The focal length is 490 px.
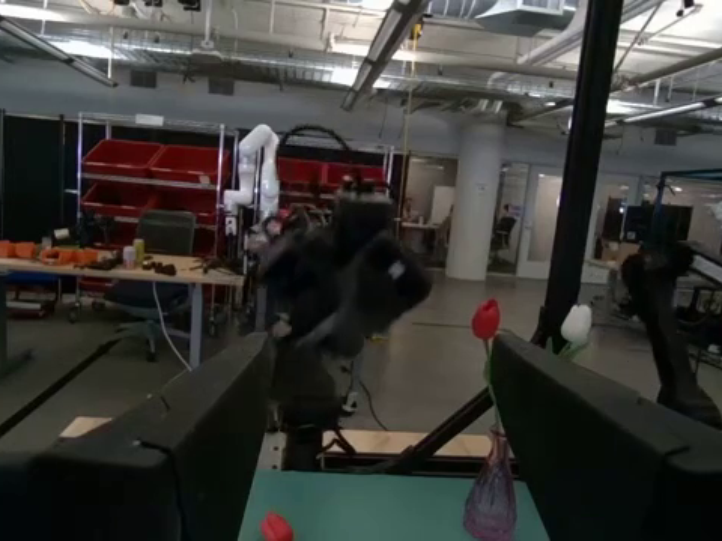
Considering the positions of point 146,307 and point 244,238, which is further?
point 146,307

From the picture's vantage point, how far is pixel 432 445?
2.439ft

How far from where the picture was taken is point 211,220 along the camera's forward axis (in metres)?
3.855

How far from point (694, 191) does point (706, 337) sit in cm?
159.2

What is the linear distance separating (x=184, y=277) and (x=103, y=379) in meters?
1.008

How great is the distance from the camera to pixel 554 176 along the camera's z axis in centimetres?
571.7

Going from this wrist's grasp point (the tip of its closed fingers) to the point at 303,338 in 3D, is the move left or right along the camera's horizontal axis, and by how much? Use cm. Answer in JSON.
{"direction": "left", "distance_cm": 5.7}

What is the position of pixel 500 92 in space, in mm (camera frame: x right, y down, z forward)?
(1480, -1902, 5253)

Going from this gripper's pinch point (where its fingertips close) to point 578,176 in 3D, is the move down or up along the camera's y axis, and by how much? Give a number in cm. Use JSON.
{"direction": "up", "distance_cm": 15.1}

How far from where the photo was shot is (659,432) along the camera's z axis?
0.065 meters

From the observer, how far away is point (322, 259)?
1.376ft

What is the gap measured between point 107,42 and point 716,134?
661.2cm

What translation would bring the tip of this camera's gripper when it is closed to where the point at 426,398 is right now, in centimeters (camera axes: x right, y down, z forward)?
(42.6, 83.5, 313.5)

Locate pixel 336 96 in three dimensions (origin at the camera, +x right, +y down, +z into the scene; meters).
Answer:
(-0.285, -1.959, 5.497)

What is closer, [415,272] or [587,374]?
[587,374]

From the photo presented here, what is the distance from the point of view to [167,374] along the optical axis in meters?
3.227

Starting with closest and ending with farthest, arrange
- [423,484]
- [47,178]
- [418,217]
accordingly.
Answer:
[423,484] → [47,178] → [418,217]

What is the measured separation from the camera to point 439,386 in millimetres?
3465

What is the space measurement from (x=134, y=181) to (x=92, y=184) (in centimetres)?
44.3

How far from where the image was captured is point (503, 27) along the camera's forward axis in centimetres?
388.0

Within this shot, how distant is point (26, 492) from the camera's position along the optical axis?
0.114 feet

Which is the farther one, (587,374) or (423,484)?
(423,484)

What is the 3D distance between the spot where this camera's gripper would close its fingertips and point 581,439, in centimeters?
4.5

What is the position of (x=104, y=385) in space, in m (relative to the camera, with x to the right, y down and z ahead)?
(-1.614, 0.724, 2.981)

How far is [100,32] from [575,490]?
5.856 metres

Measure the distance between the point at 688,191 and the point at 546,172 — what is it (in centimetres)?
147.5

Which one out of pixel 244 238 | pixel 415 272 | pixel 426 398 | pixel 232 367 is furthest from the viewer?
pixel 426 398
